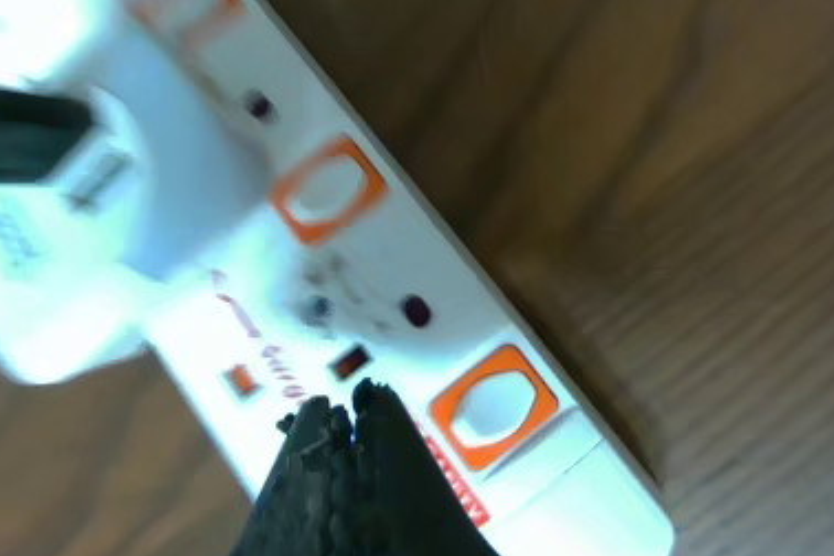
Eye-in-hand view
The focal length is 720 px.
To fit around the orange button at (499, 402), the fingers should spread 2.1 cm.
